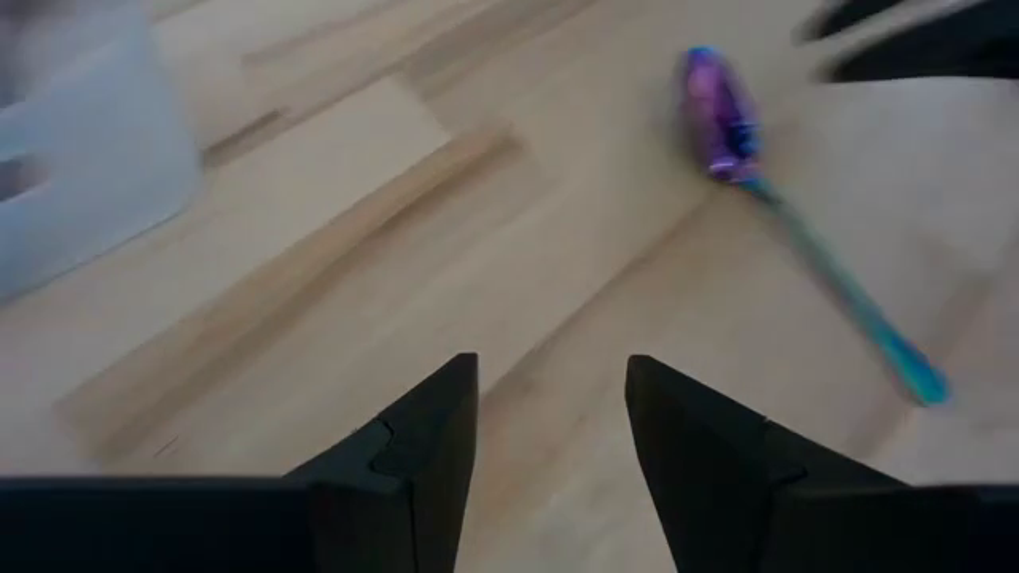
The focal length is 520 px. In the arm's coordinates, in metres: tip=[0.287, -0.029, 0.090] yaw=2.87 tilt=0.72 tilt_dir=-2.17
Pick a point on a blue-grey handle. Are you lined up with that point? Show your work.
Blue-grey handle: at (925, 381)
Going straight down, the gripper lands at: (469, 420)
Gap right in the picture ≈ 0.226 m
Gap up in the picture ≈ 0.023 m
Picture right, in the arm's axes = (cos(yaw), sin(yaw)) = (cos(2.87), sin(2.87)) = (-0.963, 0.268)
Picture up, in the arm's axes = (-sin(yaw), cos(yaw)) = (-0.268, -0.963)
Move = gap right × picture right + gap up × picture up = 0.226 × (-0.963, 0.268) + 0.023 × (-0.268, -0.963) = (-0.224, 0.038) m
Goal = tip + move = (0.287, -0.029) + (-0.224, 0.038) = (0.063, 0.009) m
Distance to move = √((-0.224)² + 0.038²) = 0.227 m
Lined up (within 0.02 m)? 0.227 ≥ 0.02, so no
